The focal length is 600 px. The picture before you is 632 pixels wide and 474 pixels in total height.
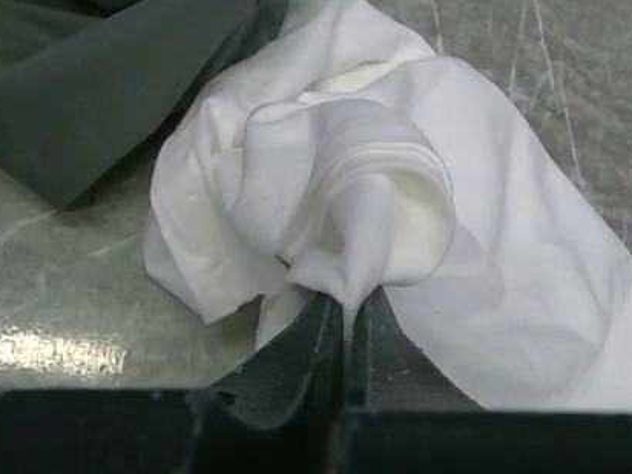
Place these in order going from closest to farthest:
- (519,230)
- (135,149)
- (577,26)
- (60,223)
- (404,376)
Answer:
(404,376) → (60,223) → (135,149) → (519,230) → (577,26)

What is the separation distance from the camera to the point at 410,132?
16.3cm

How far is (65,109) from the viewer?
256 millimetres

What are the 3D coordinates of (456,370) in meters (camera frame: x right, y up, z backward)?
(0.070, -0.066, -0.295)

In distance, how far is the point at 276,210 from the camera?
196mm

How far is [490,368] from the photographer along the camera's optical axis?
30.4 centimetres

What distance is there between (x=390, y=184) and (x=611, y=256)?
0.293 meters

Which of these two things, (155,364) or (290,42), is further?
(290,42)

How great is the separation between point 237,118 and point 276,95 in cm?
3.3

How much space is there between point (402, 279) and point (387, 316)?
0.121 feet

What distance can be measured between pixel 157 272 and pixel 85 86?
9.2 centimetres

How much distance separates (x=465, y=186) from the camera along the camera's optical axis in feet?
1.149

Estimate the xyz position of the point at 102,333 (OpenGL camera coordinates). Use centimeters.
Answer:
(-10.0, -4.5, -29.4)

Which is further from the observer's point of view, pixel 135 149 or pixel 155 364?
pixel 135 149

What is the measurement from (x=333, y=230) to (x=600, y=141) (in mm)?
364

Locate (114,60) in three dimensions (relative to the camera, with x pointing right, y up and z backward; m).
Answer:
(-0.081, 0.072, -0.251)

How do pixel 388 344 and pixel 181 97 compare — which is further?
pixel 181 97

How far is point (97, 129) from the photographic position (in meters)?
0.264

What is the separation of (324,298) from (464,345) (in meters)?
0.196

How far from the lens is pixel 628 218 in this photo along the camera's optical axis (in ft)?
1.394

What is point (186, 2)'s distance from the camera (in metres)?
0.248

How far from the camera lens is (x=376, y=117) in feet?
0.572

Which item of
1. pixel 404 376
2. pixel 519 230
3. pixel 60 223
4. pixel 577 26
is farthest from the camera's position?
pixel 577 26
